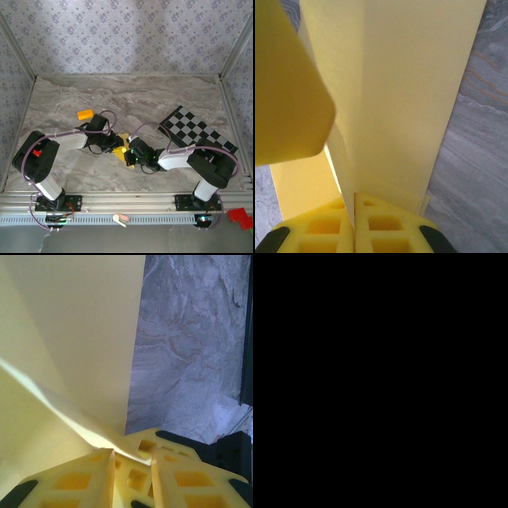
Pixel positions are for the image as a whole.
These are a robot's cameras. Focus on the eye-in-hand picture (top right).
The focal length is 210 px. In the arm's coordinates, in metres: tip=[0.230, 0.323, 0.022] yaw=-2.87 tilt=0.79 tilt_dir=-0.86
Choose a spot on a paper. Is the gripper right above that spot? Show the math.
Paper: at (409, 78)
Going straight down, the gripper lands at: (358, 203)
Offset right in the image ~ 0.028 m
Offset up in the image ~ 0.057 m
Image right, in the arm's axes = (cos(yaw), sin(yaw)) = (cos(-2.87), sin(-2.87)) = (-0.963, -0.268)
Image up, in the arm's axes = (-sin(yaw), cos(yaw)) = (0.268, -0.963)
Move = offset right * image right + offset up * image up = 0.028 * (-0.963, -0.268) + 0.057 * (0.268, -0.963) = (-0.012, -0.062) m
New position = tip + move = (0.230, 0.323) + (-0.012, -0.062) = (0.218, 0.261) m
Length of the move = sqrt((-0.012)**2 + (-0.062)**2) = 0.063 m
Lined up (within 0.02 m)? 0.063 >= 0.02, so no
